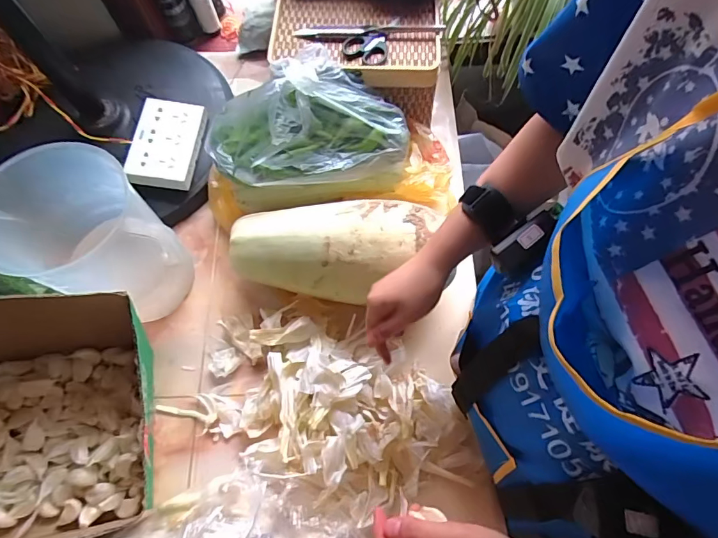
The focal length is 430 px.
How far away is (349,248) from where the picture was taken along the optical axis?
51.8cm

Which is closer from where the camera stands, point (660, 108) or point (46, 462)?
point (660, 108)

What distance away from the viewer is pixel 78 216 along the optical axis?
0.578 meters

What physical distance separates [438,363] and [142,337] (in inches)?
14.60

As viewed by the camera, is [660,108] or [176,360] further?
[176,360]

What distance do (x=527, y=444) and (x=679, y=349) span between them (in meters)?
0.216

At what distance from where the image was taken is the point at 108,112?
0.708 m

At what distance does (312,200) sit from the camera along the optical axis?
66.8cm

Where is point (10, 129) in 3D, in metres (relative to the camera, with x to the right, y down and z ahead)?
(-0.565, -0.227, 0.730)

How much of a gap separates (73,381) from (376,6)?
0.657 m

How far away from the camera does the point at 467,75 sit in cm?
90.6

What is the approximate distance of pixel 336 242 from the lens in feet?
1.717

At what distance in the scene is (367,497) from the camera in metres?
0.505

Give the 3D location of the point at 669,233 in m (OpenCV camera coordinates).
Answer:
(0.160, -0.018, 0.214)

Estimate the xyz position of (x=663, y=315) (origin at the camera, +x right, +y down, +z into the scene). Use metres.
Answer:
(0.158, 0.024, 0.214)

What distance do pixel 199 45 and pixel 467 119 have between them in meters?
0.554

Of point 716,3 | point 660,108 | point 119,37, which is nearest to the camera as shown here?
point 716,3

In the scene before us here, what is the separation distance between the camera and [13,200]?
0.509 m

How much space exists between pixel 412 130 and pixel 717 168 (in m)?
0.494

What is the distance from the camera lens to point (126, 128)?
2.396ft

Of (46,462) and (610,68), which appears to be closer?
(610,68)

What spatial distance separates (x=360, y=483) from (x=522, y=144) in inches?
16.83

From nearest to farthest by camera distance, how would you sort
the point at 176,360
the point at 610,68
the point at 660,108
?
the point at 660,108 < the point at 610,68 < the point at 176,360
